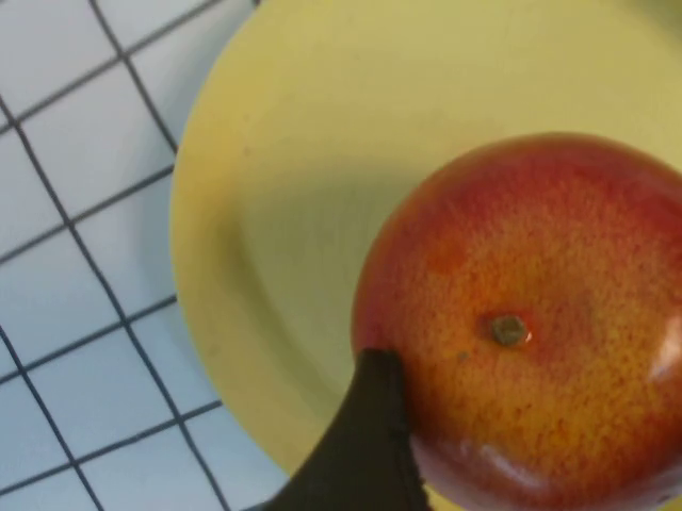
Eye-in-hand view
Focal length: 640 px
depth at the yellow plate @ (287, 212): 20.3 centimetres
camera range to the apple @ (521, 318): 9.6 centimetres
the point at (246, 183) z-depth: 20.3 centimetres
